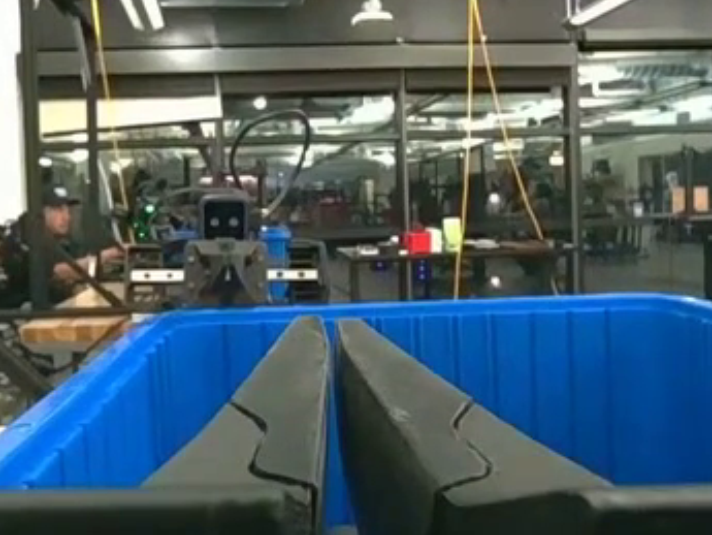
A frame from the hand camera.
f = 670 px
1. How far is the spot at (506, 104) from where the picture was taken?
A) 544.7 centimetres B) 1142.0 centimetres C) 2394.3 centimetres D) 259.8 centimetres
A)
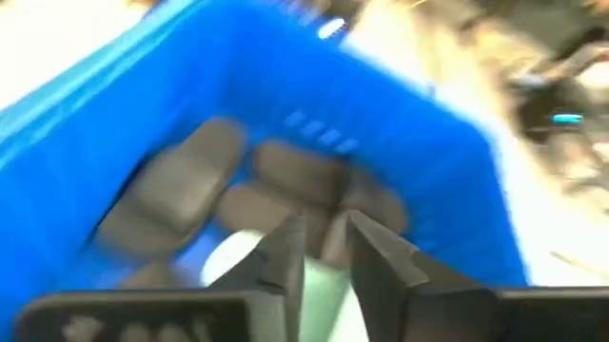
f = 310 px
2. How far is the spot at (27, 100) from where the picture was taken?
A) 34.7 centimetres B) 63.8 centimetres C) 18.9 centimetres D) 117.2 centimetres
C)
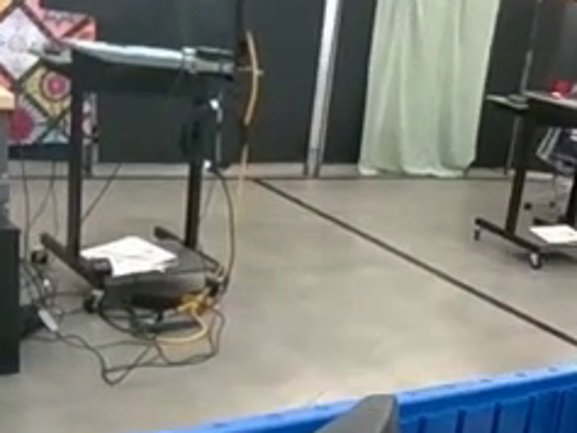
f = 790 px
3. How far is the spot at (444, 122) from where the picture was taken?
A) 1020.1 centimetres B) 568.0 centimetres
B)
